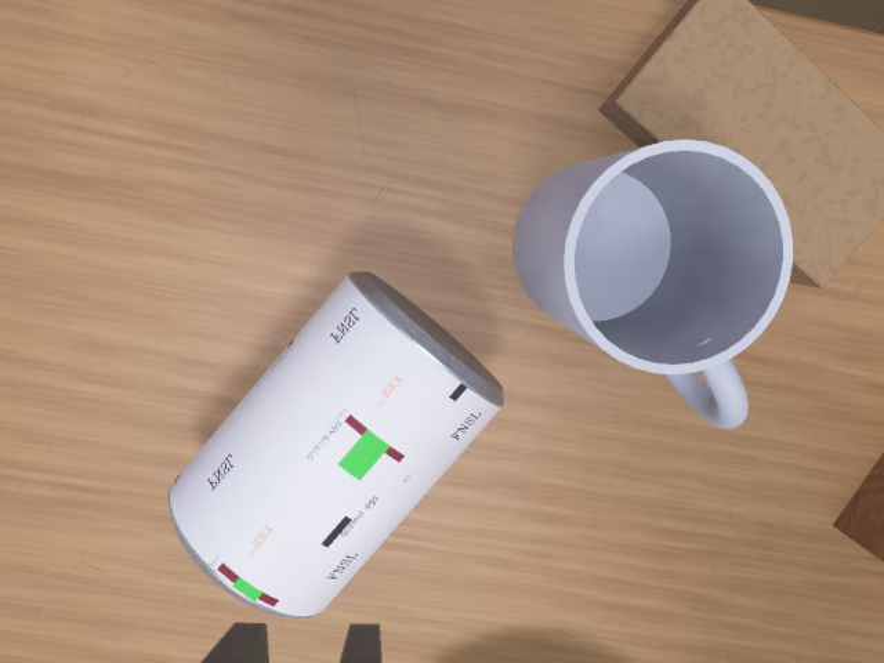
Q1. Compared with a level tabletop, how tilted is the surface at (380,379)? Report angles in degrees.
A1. 13

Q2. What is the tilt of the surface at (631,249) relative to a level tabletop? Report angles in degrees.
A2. 0

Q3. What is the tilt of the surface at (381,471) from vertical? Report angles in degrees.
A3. 70

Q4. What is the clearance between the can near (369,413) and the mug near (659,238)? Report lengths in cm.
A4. 3.2

